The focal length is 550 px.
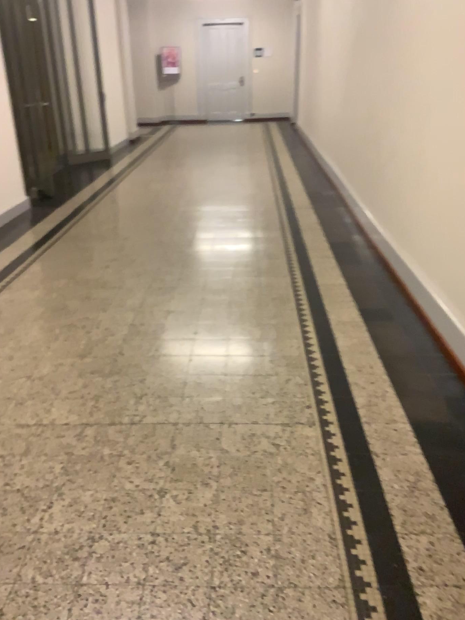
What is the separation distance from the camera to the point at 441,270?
10.5 feet

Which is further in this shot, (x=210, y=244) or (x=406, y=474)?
(x=210, y=244)

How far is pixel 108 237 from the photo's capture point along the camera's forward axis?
491 cm

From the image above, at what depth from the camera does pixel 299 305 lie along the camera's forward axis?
3.49m

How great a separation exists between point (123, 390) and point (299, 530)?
1140 millimetres

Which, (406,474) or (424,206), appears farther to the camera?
(424,206)

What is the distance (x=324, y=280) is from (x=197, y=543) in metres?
2.42

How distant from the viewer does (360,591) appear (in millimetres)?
1612

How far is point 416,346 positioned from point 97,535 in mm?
1909

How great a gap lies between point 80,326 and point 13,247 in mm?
1801

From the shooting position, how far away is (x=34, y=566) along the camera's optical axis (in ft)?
5.64

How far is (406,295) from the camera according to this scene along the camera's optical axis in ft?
11.7

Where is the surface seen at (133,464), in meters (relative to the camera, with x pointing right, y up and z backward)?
(-0.38, -0.60, -2.13)

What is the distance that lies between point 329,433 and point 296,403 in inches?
10.2

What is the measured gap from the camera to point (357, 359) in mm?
2846

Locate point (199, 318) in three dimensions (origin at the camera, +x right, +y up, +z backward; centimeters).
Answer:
(-20, -5, -333)

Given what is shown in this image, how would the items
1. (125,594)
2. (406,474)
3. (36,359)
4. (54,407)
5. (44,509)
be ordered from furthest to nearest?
(36,359), (54,407), (406,474), (44,509), (125,594)

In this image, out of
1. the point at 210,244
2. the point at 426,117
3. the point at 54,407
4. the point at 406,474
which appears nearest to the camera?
the point at 406,474

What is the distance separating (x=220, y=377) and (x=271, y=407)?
14.0 inches

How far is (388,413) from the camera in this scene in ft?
7.90

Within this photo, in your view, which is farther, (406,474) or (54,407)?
(54,407)

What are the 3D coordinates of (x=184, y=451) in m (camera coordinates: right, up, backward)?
(-0.19, -0.57, -2.20)

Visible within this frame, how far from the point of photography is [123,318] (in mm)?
3352
